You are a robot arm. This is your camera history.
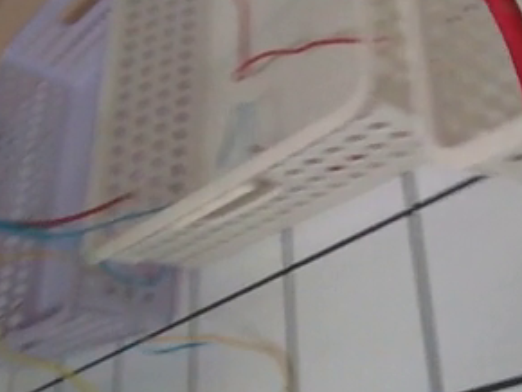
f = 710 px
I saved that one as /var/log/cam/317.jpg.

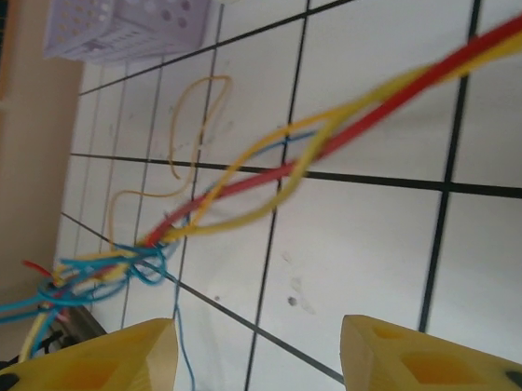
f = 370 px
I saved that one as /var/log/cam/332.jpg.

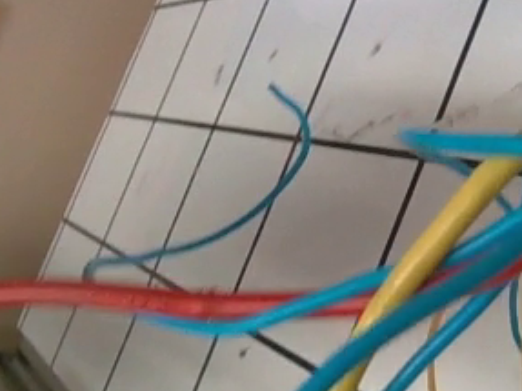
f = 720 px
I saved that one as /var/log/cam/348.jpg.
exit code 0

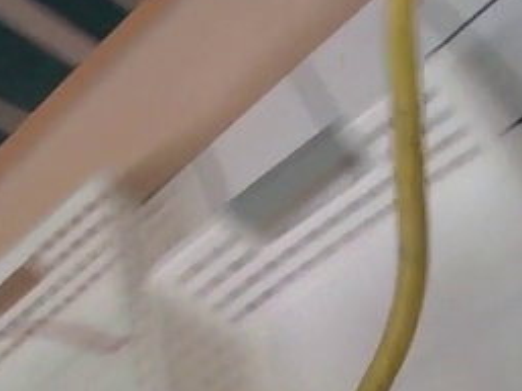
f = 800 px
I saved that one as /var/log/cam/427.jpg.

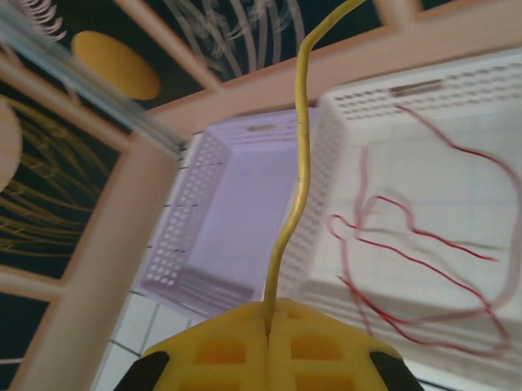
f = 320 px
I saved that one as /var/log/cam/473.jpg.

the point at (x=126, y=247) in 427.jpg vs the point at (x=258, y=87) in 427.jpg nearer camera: point at (x=126, y=247) in 427.jpg
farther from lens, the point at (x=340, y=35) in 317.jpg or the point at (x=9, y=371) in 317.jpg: point at (x=9, y=371) in 317.jpg
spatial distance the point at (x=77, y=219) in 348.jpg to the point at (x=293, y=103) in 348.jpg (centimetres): 27.9
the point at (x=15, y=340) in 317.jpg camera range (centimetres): 53.1
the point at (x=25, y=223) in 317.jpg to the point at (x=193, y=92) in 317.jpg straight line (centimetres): 25.7
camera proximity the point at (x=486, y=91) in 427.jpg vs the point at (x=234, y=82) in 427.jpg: point at (x=486, y=91) in 427.jpg
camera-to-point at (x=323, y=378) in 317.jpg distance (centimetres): 38.5
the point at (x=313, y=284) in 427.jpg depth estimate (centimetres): 47.3
